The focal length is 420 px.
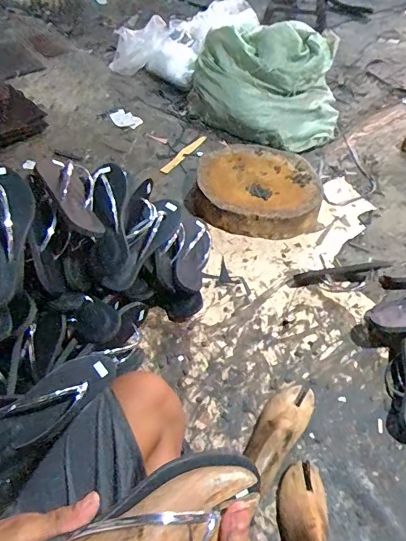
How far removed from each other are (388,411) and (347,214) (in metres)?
0.59

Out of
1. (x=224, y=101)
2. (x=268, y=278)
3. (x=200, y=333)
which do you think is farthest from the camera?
(x=224, y=101)

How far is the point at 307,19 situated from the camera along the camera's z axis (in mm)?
2253

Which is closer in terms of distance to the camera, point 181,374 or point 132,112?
point 181,374

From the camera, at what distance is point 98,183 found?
2.531ft

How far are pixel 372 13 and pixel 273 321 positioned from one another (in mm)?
2297

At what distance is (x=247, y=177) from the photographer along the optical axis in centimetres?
119.4

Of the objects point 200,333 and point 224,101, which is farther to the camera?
point 224,101

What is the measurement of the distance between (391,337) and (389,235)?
0.37 meters

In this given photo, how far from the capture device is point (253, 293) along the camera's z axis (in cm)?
100.8

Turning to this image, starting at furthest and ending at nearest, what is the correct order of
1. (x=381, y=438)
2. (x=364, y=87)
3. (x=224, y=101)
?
(x=364, y=87)
(x=224, y=101)
(x=381, y=438)

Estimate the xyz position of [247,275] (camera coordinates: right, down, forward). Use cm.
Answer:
(11.1, 1.1, 104.7)

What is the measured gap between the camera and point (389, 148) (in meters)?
1.44

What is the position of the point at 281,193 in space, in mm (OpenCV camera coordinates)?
(218, -214, 1157)

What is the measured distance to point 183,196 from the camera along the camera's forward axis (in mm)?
1251

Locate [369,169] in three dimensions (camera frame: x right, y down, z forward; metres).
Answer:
(0.544, -0.331, 1.360)

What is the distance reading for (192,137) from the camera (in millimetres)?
1454

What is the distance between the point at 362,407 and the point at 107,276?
57.6 centimetres

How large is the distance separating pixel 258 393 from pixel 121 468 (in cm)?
37.1

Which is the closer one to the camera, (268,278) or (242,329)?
(242,329)

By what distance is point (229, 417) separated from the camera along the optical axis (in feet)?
2.62

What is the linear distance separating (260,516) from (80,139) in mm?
1230

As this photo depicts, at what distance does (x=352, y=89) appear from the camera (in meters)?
1.79
